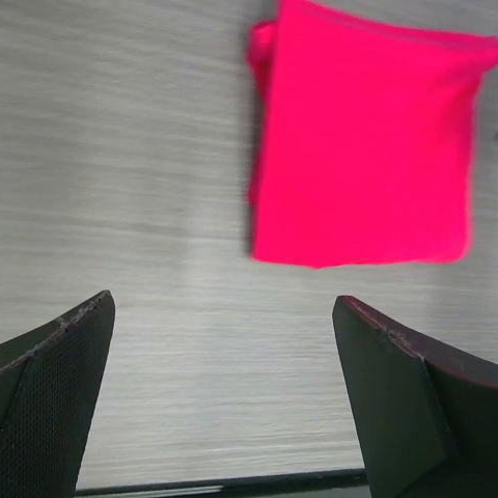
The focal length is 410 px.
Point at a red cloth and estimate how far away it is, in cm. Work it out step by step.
Pixel: (361, 178)
Endpoints: (336, 264), (382, 24)
Apparent span = √((382 - 336)² + (264 - 24)²) = 244 px
Physical span ≈ 22.7 cm
Depth = focal length · physical span / apparent span = 410 · 22.7 / 244 = 38.1 cm
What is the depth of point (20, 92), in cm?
30.9
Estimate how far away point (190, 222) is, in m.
0.356
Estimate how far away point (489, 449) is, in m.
0.063
